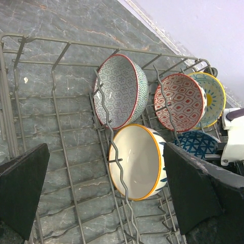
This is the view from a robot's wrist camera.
How far ahead along the tool axis is the cream bowl located at 135,160 from the TCP? (in cm) Tell me briefly.
=> Still 7 cm.
What is the projected distance from the fingertips to the hexagon-patterned bowl located at 120,92 along the approach direction? (in cm) Tell me briefly.
=> The hexagon-patterned bowl located at 120,92: 17 cm.
For alignment with the hexagon-patterned bowl located at 120,92, is a left correction of the hand required? True or false?
=> False
To get my fingers lined up with the cream bowl located at 135,160, which way and how far do I move sideways? (in cm) Tell me briefly.
=> Maybe 4 cm to the right.
